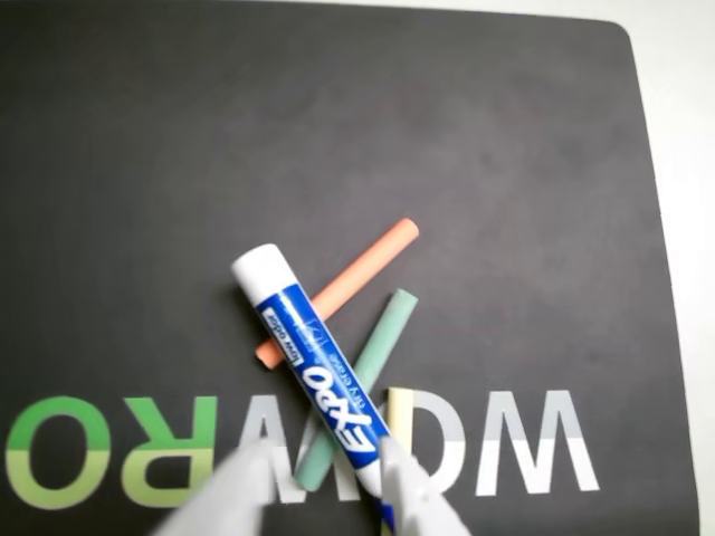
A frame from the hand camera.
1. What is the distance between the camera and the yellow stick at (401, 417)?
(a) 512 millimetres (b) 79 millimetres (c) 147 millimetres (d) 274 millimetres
(c)
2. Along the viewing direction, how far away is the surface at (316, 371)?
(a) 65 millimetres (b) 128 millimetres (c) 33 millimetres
(b)
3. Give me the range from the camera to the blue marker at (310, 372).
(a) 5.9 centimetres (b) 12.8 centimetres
(b)
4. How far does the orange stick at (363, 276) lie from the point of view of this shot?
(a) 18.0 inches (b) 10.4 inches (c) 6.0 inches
(c)
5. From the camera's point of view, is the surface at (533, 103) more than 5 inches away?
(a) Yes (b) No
(a)
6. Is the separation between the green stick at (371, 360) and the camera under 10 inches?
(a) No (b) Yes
(b)
